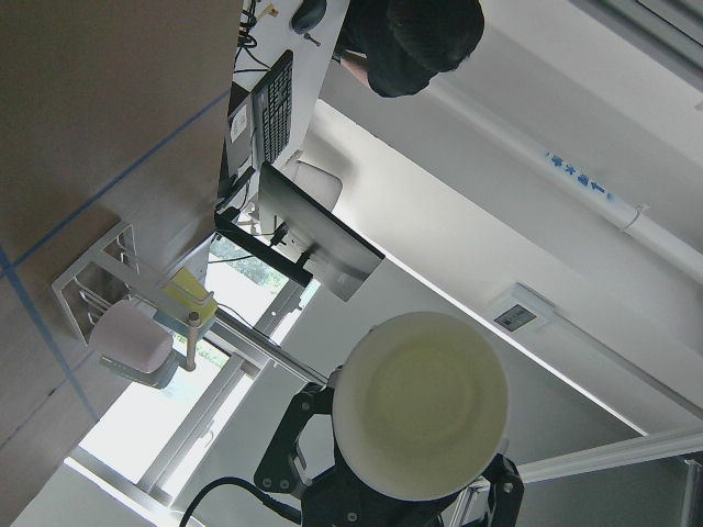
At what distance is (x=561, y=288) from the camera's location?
97.76 inches

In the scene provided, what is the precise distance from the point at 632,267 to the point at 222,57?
2.315 m

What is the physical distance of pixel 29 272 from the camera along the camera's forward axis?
0.591 metres

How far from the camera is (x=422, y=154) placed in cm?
238.6

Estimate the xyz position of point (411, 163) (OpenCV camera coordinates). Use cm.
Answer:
(27.5, -47.9, 236.4)

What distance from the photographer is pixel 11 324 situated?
2.035 feet

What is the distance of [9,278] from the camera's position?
0.562 meters

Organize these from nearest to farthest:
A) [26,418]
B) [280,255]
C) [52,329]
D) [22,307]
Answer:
[22,307], [52,329], [26,418], [280,255]

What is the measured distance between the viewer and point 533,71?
2.506 metres

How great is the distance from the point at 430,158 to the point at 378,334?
2191mm

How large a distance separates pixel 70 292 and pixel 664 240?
2.527 metres

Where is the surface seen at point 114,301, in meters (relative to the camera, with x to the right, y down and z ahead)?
(-0.399, 0.059, 0.859)

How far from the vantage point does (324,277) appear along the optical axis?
1.375m

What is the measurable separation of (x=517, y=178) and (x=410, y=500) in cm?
236.8

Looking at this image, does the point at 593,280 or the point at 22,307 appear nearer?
the point at 22,307

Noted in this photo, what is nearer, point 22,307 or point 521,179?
point 22,307

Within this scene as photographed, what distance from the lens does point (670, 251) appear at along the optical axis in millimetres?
2411

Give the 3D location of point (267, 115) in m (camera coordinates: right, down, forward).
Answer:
(-0.209, -0.373, 1.266)

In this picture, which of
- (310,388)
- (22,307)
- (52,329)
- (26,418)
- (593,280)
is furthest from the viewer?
(593,280)

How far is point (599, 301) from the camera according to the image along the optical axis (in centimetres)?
241.7

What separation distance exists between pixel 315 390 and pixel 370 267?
792mm

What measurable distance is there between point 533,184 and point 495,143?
0.883ft
